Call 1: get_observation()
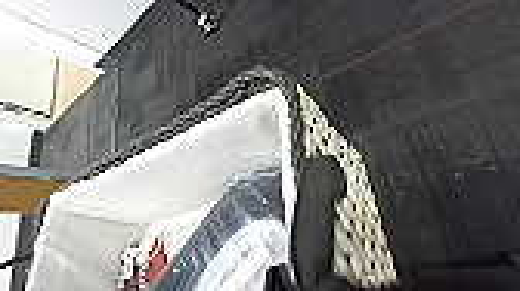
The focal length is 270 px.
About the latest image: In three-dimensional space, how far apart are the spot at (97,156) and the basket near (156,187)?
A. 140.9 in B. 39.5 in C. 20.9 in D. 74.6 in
D
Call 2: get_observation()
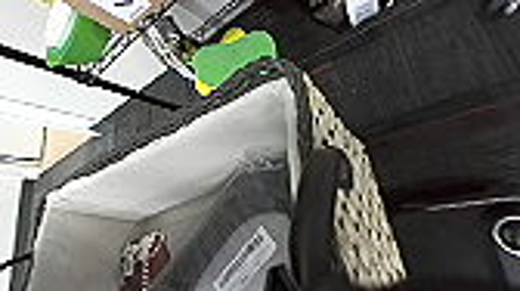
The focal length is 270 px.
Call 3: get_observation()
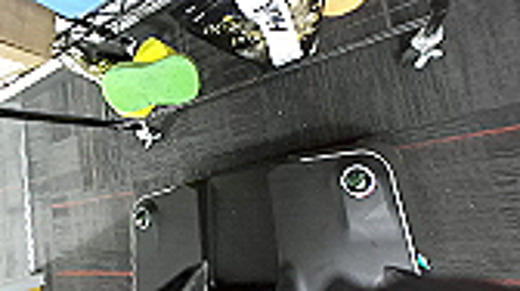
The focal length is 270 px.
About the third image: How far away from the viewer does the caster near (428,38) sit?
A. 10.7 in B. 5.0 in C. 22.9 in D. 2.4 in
C
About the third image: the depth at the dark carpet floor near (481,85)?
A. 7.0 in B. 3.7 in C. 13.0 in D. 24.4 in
D
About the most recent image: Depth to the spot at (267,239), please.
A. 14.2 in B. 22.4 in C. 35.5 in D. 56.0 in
B
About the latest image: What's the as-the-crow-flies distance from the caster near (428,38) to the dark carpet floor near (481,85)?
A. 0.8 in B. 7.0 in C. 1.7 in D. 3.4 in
B
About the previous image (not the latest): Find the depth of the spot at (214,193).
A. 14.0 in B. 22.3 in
A
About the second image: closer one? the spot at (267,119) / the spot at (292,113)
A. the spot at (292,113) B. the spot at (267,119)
A
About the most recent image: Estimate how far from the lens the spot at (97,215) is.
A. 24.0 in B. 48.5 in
B
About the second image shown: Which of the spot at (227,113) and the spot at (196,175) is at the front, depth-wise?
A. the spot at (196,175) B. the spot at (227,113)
B
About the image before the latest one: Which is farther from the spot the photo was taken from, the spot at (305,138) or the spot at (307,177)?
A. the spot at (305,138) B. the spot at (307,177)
A
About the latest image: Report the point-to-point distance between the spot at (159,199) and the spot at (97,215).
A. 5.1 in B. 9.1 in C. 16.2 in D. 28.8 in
D
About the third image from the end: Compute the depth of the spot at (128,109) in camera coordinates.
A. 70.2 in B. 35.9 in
A
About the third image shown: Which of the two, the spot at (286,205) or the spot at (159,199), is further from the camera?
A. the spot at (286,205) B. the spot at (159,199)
B
